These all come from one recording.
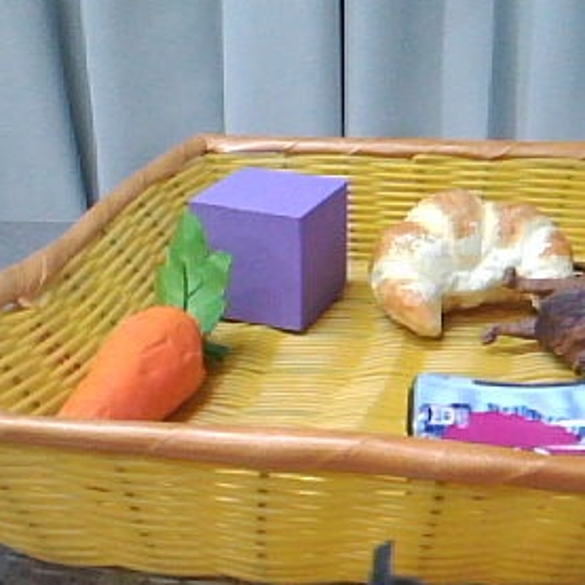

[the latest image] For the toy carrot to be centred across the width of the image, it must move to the right.
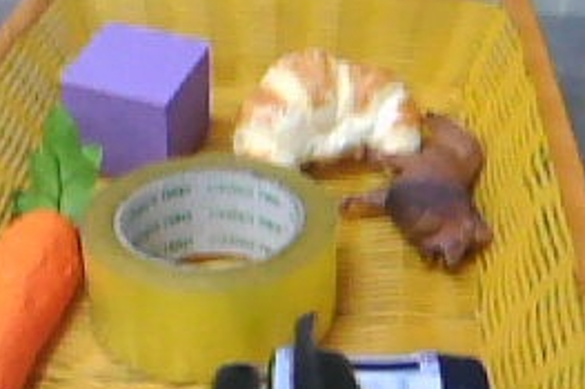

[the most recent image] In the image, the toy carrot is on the left.
